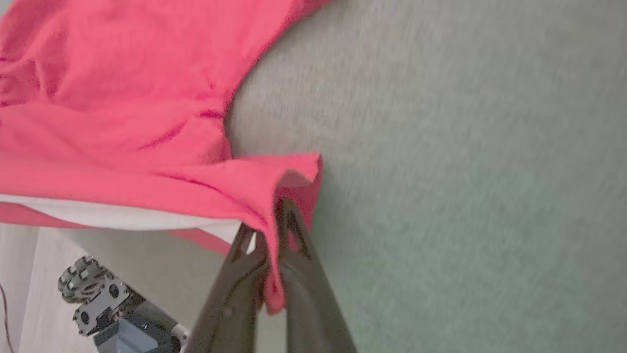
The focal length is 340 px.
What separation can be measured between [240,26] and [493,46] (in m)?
0.133

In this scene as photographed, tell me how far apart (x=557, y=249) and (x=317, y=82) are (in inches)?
5.39

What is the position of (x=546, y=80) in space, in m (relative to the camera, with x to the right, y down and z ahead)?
(0.099, -0.041, 0.156)

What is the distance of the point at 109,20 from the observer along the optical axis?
0.221m

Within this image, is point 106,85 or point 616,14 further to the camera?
point 106,85

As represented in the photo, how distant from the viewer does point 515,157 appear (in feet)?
0.527

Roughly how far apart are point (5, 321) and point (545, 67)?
148.2cm

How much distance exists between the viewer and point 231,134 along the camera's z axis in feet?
0.694

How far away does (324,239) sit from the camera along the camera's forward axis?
193 millimetres

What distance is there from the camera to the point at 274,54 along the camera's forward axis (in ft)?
0.649

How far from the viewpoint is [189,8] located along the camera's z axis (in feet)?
0.690

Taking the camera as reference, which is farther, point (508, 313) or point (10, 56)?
point (10, 56)

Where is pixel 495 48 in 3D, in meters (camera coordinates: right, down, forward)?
(0.081, -0.057, 0.161)

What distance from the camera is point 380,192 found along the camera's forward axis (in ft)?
0.592

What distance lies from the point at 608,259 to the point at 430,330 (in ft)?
0.269

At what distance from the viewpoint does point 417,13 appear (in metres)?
0.172

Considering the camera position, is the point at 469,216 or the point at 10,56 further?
the point at 10,56
